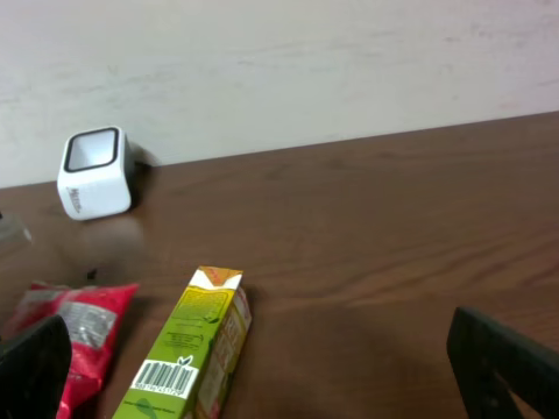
(1) Should the hand be moved left or right to match up with the barcode?
Solution: Left.
(2) How far forward must the end effector still travel before its fingertips draw even with the barcode? Measure in cm.
Solution: 9cm.
(3) The barcode: how far above or below the gripper axis, as the wrist camera sees it? Measure in cm.
Solution: Down 11cm.
